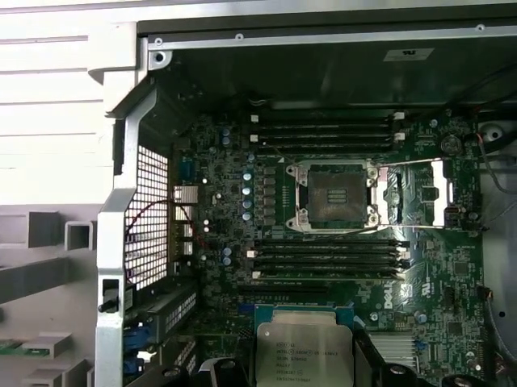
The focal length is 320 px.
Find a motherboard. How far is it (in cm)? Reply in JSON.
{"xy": [336, 209], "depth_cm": 32.2}
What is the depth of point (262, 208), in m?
0.328
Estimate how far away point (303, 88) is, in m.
0.280
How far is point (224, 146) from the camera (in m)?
0.336
